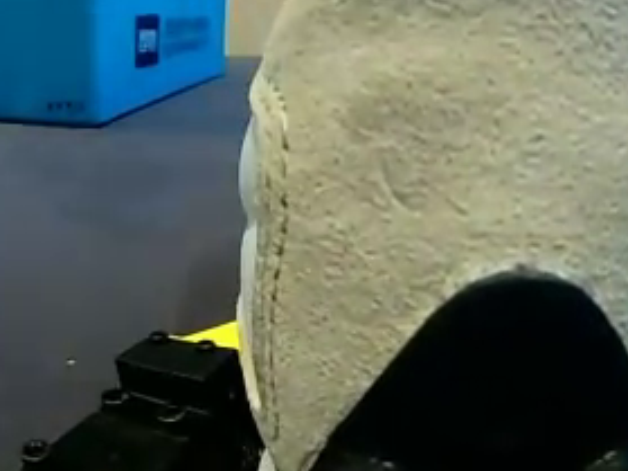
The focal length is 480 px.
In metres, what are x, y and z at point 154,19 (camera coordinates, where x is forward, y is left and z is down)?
(0.482, 0.196, -0.224)

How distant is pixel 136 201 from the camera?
26.8 cm

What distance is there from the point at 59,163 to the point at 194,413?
1.040 feet

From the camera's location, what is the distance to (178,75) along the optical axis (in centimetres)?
57.3

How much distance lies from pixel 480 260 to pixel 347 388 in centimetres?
2.5

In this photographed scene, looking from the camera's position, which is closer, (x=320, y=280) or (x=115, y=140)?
(x=320, y=280)

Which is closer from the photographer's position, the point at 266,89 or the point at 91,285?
the point at 266,89

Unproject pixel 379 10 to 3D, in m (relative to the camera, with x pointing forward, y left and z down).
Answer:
(0.055, -0.007, -0.028)

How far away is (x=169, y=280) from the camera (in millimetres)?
195

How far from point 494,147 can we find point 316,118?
0.91 inches

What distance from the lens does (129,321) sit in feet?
0.554

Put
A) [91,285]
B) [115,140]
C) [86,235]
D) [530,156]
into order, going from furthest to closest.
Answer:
[115,140], [86,235], [91,285], [530,156]

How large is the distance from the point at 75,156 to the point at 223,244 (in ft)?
0.652

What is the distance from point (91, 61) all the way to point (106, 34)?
0.030 meters

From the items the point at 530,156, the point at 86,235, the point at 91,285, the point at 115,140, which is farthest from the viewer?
the point at 115,140

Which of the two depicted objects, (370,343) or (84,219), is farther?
(84,219)

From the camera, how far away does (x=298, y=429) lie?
68 mm

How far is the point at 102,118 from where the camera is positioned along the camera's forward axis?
0.419 meters

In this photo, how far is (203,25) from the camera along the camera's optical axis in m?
0.623

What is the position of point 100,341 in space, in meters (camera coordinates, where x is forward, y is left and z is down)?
(0.157, 0.079, 0.040)

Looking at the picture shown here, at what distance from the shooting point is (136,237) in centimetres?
22.8

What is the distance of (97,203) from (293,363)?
235 millimetres

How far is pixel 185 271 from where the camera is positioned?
0.661 feet
